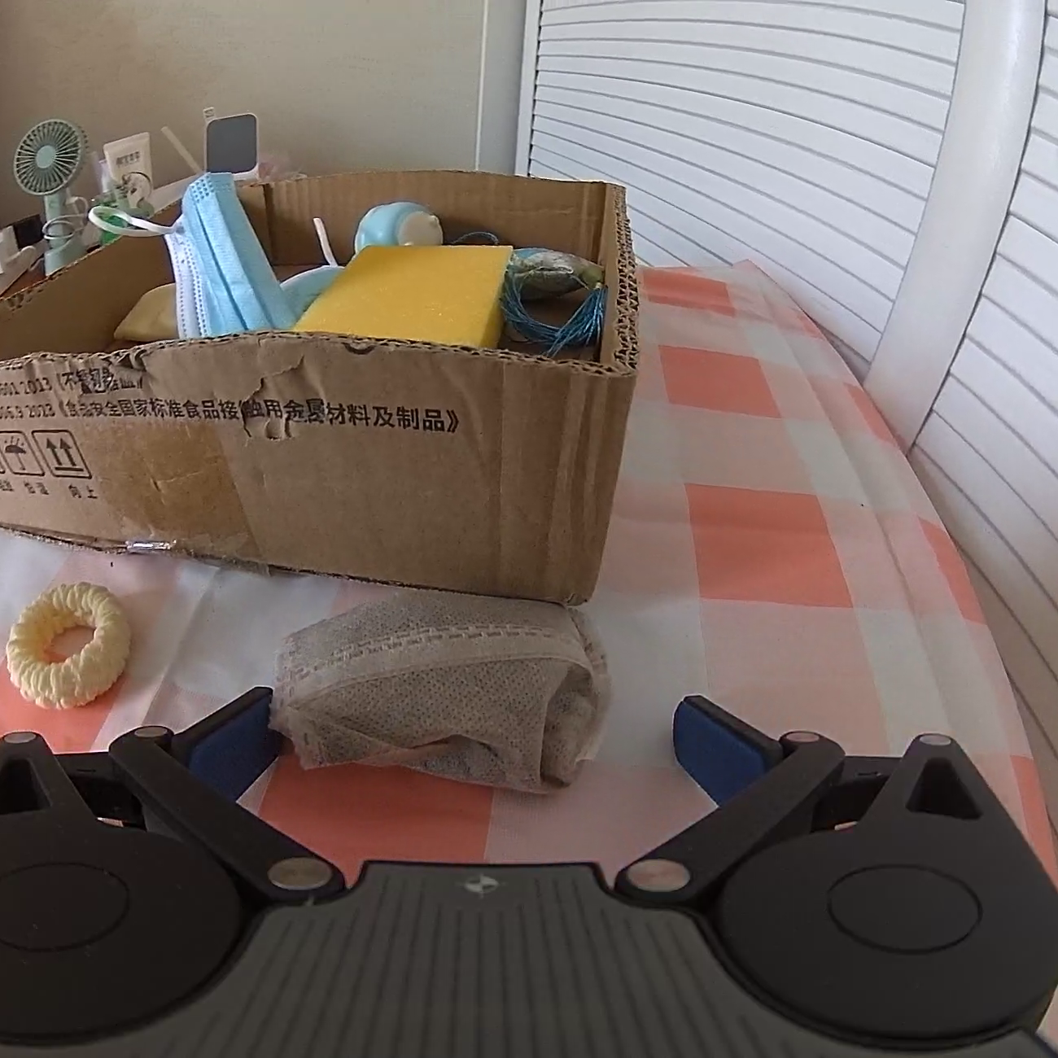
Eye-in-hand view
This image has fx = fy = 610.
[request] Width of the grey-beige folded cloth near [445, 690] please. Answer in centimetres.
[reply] Just about 4.5 cm.
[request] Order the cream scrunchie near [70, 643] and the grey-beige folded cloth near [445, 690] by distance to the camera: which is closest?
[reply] The nearer one is the grey-beige folded cloth.
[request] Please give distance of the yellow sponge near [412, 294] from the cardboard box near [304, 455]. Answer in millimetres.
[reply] 100 mm or so.
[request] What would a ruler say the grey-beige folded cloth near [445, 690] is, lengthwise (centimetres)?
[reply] 8.0 cm.
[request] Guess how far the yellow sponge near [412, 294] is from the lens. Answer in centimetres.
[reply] Its depth is about 20.5 cm.
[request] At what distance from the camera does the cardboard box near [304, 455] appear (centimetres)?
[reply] The camera is 13.8 cm from the cardboard box near [304, 455].
